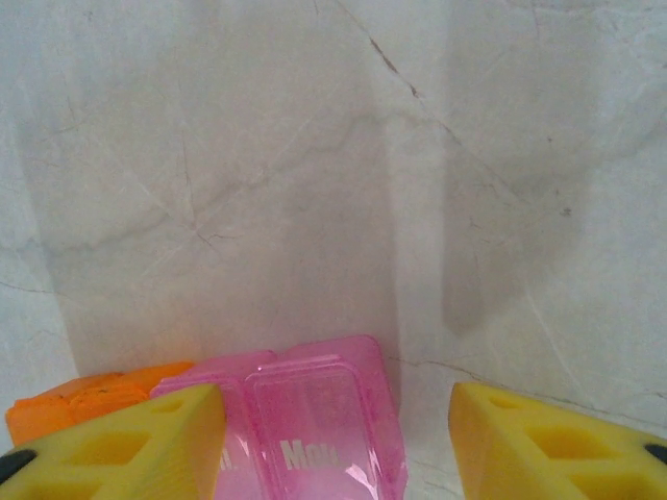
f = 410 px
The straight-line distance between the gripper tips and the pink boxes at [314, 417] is 0.3 inches.
